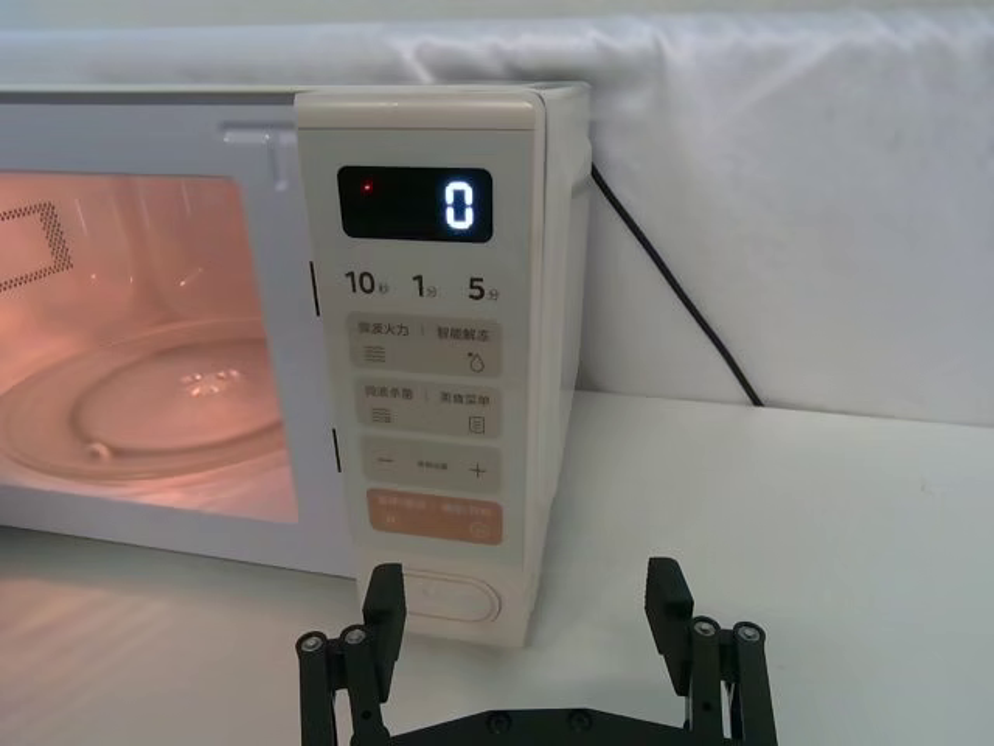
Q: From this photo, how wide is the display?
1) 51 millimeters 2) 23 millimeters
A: 2
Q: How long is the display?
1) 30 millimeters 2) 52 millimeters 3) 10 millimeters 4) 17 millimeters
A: 2
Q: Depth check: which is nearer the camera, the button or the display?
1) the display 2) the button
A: 1
